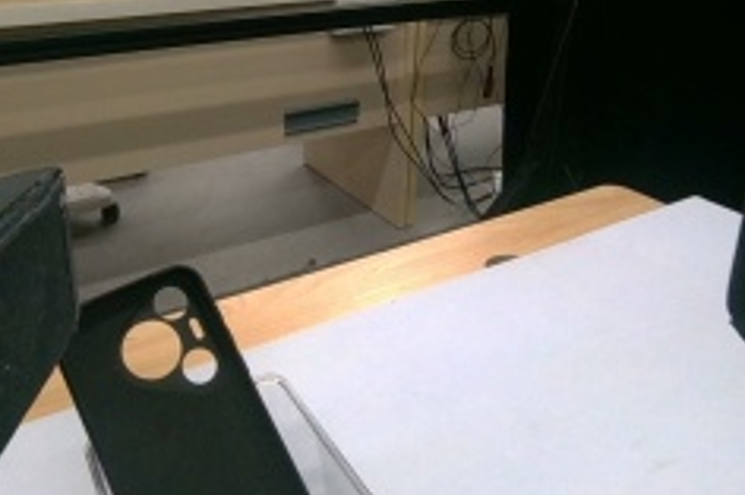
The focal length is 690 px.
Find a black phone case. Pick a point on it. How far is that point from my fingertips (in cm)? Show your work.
Where the fingertips would meet: at (389, 193), depth ≈ 11.4 cm
Black phone case: at (187, 439), depth ≈ 32.2 cm
Ahead = object depth - fingertip depth = 32.2 - 11.4 = 20.8 cm
Right of the fingertips ≈ -7.7 cm
Down from the fingertips ≈ 13.0 cm
Distance = √(ahead² + right² + down²) = √(20.8² + (-7.7)² + 13.0²) = 25.7 cm
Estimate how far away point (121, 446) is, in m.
0.31
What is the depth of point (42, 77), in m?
1.37
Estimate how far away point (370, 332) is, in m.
0.51
